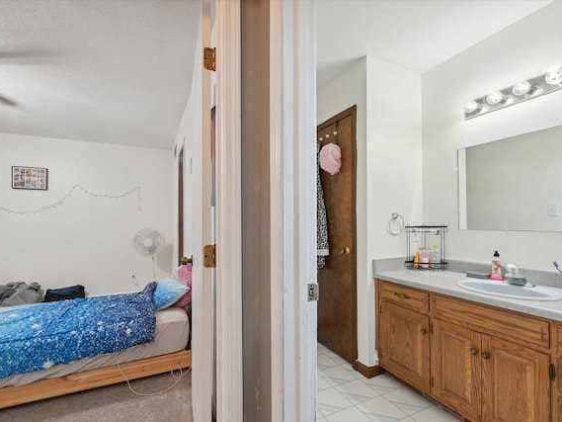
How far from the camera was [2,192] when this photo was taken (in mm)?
4114

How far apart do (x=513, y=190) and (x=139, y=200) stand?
4.93 m

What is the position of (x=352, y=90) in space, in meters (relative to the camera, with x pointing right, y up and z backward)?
(0.61, 1.03, -2.43)

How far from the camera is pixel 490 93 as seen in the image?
1989 mm

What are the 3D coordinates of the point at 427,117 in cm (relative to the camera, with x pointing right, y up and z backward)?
(127, 81, -245)

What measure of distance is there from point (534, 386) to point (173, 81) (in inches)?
129

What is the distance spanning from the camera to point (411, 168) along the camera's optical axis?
244 centimetres

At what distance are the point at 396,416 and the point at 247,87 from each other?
202cm

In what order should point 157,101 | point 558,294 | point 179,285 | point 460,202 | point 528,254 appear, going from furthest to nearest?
point 157,101, point 179,285, point 460,202, point 528,254, point 558,294

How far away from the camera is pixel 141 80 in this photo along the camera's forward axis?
2.65 metres

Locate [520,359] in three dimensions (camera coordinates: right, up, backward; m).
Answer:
(1.15, -0.71, -1.35)

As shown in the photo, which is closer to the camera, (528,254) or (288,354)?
(288,354)

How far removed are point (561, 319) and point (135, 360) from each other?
2648 mm

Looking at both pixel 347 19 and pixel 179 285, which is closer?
pixel 347 19

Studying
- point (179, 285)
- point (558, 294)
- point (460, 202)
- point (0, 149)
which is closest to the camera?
point (558, 294)

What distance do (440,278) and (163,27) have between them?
2.55 m

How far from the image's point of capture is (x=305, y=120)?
0.89 m

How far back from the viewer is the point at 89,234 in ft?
14.9

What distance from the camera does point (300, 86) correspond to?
2.88 ft

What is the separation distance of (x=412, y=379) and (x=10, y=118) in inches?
198

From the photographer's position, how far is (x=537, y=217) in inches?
69.7

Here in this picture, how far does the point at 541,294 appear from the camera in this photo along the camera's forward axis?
1539mm

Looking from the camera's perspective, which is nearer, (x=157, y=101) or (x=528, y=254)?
(x=528, y=254)
